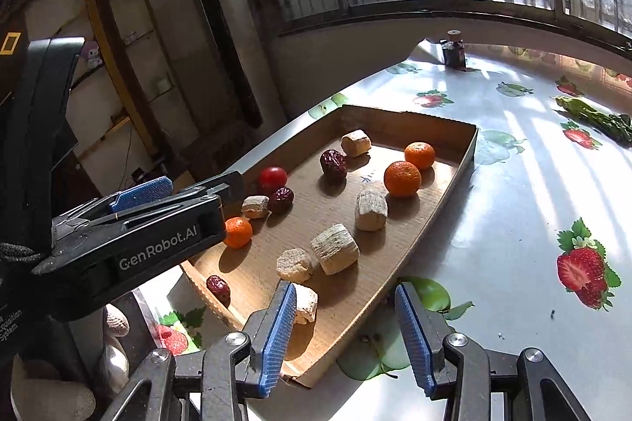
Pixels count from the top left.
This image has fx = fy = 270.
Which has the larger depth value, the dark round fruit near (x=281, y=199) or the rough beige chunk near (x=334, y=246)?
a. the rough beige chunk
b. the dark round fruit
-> b
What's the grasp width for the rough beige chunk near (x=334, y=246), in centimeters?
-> 3.0 centimetres
